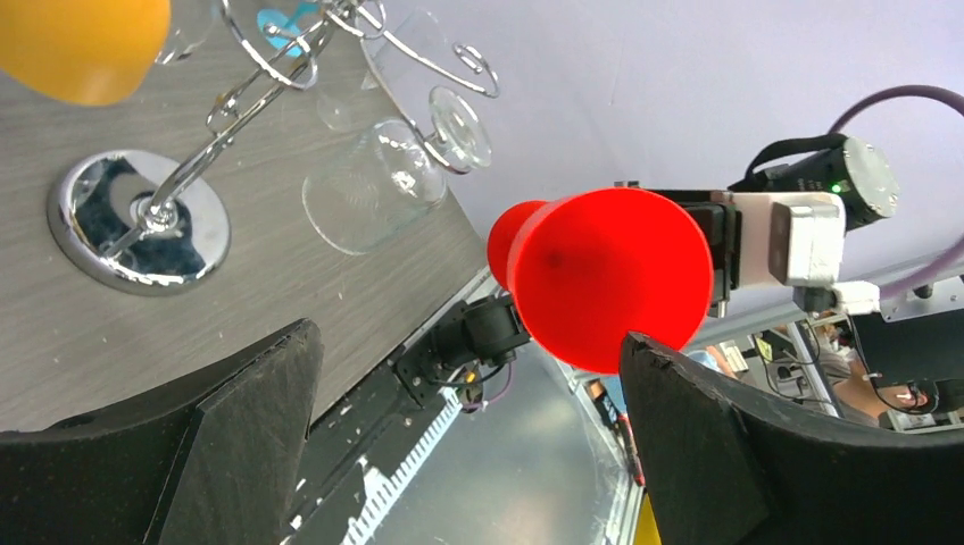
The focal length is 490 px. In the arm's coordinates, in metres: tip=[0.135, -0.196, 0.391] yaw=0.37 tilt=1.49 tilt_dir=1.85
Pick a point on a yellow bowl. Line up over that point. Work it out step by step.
Yellow bowl: at (82, 45)
Where the gripper would land: (82, 486)
Gap right in the picture ≈ -0.126 m
Gap up in the picture ≈ 0.178 m
Picture right, in the arm's axes = (cos(yaw), sin(yaw)) = (cos(0.37), sin(0.37)) = (0.932, 0.362)
Picture up, in the arm's axes = (-sin(yaw), cos(yaw)) = (-0.362, 0.932)
Move = gap right · picture right + gap up · picture up = -0.126 · (0.932, 0.362) + 0.178 · (-0.362, 0.932) = (-0.182, 0.120) m
Goal = tip + move = (0.135, -0.196) + (-0.182, 0.120) = (-0.047, -0.076) m
Distance to move = √((-0.182)² + 0.120²) = 0.218 m
Lined up before the move (within 0.02 m)? 0.218 ≥ 0.02, so no
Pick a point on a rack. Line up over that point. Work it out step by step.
Rack: at (139, 221)
Where the gripper would land: (82, 486)
Gap right in the picture ≈ -0.044 m (as if seen from straight overhead; perspective puts the point's pixel right of the landing spot)
Gap up in the picture ≈ 0.215 m
Picture right, in the arm's axes = (cos(yaw), sin(yaw)) = (cos(0.37), sin(0.37)) = (0.932, 0.362)
Picture up, in the arm's axes = (-sin(yaw), cos(yaw)) = (-0.362, 0.932)
Move = gap right · picture right + gap up · picture up = -0.044 · (0.932, 0.362) + 0.215 · (-0.362, 0.932) = (-0.119, 0.184) m
Goal = tip + move = (0.135, -0.196) + (-0.119, 0.184) = (0.016, -0.012) m
Distance to move = √((-0.119)² + 0.184²) = 0.219 m
Lined up before the move (within 0.02 m)? 0.219 ≥ 0.02, so no
